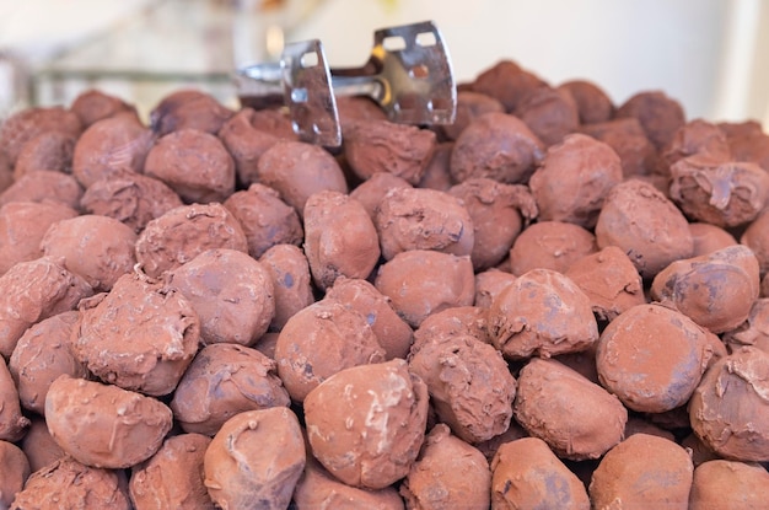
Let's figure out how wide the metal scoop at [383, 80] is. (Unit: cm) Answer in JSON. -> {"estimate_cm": 4.4}
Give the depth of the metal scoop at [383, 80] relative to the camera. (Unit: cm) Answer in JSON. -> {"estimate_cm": 42.9}
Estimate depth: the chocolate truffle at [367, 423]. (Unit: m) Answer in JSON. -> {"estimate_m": 0.280}
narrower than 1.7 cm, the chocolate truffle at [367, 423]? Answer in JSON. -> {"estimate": false}
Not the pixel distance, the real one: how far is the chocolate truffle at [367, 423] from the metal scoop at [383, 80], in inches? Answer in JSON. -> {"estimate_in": 7.3}
